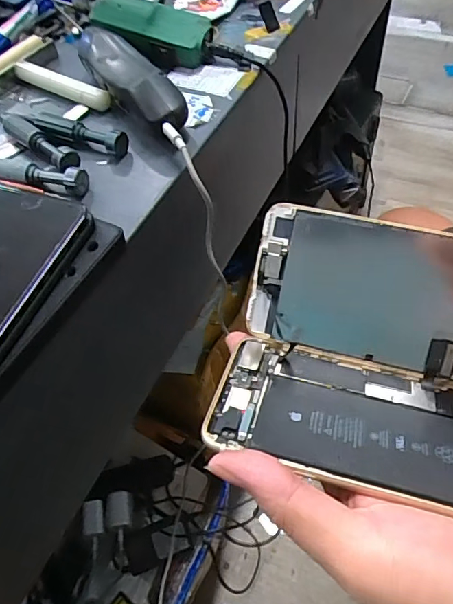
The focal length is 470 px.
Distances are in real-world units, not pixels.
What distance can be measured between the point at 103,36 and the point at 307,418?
34.0cm

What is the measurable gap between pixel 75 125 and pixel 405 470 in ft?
1.001

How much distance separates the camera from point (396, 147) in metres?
1.398

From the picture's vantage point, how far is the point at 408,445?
8.24 inches

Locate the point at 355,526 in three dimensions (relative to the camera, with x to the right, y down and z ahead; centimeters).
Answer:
(4.8, 8.2, 17.1)

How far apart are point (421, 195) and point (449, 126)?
0.336 m

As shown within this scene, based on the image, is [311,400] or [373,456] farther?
[311,400]

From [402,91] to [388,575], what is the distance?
1711 mm

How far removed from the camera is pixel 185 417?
0.724 metres

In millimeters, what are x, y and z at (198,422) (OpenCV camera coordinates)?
(-44, 186, 720)

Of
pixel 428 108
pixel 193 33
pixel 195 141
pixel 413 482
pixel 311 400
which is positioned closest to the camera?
pixel 413 482

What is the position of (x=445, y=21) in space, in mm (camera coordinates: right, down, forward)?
(855, -1095, 1806)

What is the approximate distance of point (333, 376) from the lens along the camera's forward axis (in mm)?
243

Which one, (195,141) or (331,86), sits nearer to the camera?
(195,141)

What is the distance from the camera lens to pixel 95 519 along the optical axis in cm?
61.4

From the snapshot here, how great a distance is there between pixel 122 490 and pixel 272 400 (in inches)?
19.23

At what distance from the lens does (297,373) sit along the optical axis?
243mm

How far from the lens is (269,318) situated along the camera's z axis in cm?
25.8

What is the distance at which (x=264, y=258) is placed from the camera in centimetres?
25.0

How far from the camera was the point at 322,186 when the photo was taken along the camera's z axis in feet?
2.764

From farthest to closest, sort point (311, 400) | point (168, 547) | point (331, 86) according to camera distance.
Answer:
point (331, 86), point (168, 547), point (311, 400)

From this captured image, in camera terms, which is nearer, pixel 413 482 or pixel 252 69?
pixel 413 482
